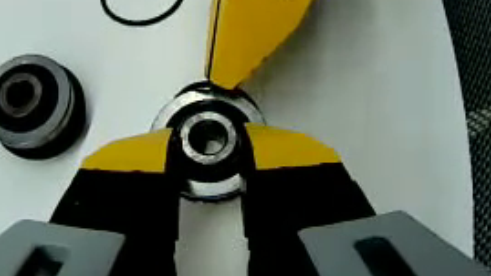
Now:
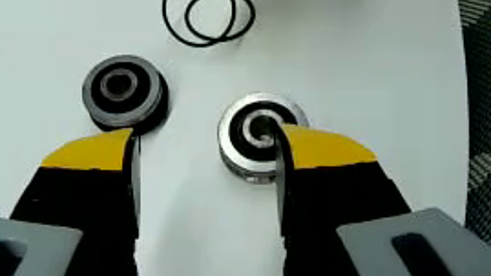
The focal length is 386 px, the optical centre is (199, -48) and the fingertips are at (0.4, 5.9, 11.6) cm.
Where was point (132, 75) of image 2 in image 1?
[34, 82]
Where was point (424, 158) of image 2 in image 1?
[412, 157]
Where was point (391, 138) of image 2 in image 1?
[365, 135]
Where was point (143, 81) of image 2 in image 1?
[49, 88]
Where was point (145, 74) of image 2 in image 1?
[51, 78]
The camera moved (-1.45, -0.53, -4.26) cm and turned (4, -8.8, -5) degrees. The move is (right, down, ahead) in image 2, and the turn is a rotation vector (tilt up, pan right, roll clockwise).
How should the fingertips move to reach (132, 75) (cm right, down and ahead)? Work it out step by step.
Same point in image 1: (34, 82)
Lens distortion: too large to triangulate
Depth: about 18.5 cm
Right of the camera: about -3.4 cm
Down from the camera: about 6.2 cm
Offset = (right, down, depth) - fingertips = (-3.4, 6.2, 18.5) - (0.4, 5.9, 11.6) = (-3.8, 0.3, 6.9) cm
Would closing now pinch that exact spot? no
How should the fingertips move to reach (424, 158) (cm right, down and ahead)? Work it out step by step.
Same point in image 1: (412, 157)
Lens distortion: too large to triangulate
Depth: about 14.8 cm
Right of the camera: about 11.2 cm
Down from the camera: about 10.2 cm
Offset = (right, down, depth) - fingertips = (11.2, 10.2, 14.8) - (0.4, 5.9, 11.6) = (10.8, 4.3, 3.2) cm
Would closing now pinch that exact spot? no
